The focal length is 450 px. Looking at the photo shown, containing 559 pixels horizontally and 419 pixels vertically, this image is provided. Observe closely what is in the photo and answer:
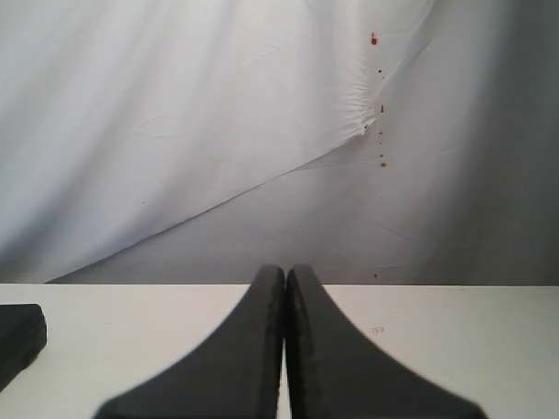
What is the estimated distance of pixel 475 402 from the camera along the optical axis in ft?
1.516

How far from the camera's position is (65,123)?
3.073 ft

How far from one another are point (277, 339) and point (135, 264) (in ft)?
3.399

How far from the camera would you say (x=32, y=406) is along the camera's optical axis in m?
0.480

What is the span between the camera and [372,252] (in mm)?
982

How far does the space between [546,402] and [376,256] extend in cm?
53.8

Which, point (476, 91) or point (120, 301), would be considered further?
point (476, 91)

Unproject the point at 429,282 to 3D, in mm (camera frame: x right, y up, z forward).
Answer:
(326, -158, 992)

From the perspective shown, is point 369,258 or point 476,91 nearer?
point 476,91

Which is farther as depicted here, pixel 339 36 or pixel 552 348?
pixel 339 36

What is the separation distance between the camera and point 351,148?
2.979 feet

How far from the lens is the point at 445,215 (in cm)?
93.8

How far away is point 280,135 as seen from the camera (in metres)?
0.908

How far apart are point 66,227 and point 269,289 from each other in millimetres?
1046

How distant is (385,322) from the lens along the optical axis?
61.3 centimetres

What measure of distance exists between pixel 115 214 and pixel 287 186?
15.40 inches

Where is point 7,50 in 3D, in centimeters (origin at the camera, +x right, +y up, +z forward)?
(-54.2, 31.7, 89.7)
